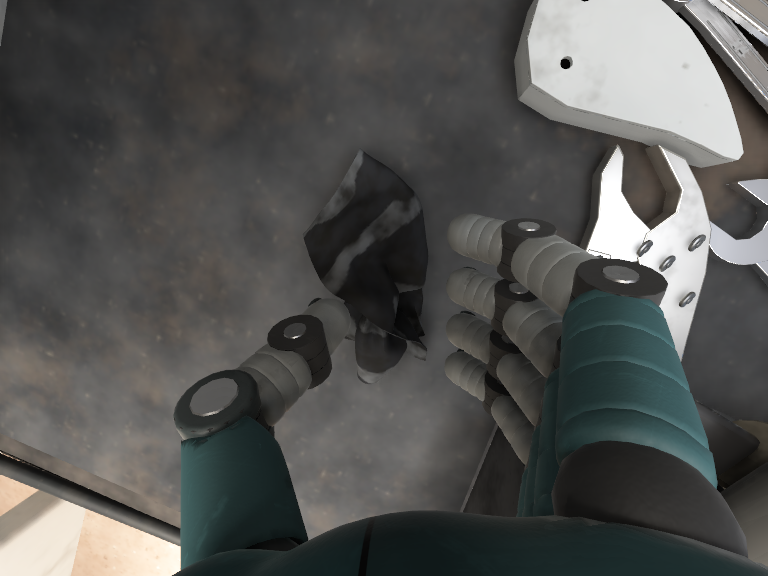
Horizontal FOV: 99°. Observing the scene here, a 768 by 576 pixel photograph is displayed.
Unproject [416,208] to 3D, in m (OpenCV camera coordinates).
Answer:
(0.018, -0.045, 0.186)

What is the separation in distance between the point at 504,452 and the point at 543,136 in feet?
0.619

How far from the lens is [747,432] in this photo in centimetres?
15.9

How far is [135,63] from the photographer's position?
20.1 cm

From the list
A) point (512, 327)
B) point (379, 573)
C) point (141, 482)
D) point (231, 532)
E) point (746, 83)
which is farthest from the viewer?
point (141, 482)

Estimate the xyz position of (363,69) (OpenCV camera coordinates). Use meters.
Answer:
(-0.012, -0.127, 0.191)

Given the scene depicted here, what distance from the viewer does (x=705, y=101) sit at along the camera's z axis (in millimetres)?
161

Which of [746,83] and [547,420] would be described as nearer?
[547,420]

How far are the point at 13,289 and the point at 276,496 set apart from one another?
296mm

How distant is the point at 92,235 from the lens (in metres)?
0.224

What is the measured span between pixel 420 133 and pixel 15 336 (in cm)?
32.5

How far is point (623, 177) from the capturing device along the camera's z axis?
7.47 inches

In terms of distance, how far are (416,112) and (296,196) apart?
88 millimetres

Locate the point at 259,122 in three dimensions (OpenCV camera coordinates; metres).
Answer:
(-0.076, -0.102, 0.201)

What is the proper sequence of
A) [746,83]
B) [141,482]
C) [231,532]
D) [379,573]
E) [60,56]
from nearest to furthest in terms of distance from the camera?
[379,573]
[231,532]
[746,83]
[60,56]
[141,482]

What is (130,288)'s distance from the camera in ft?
0.750

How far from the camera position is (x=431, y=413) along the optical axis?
0.226 m

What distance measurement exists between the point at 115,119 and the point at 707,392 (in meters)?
0.414

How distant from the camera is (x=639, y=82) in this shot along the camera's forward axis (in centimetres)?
16.2

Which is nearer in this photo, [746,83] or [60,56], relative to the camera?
[746,83]

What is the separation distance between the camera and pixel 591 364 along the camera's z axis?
0.055 m

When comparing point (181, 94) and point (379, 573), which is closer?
point (379, 573)

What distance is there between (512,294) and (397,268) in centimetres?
8.7
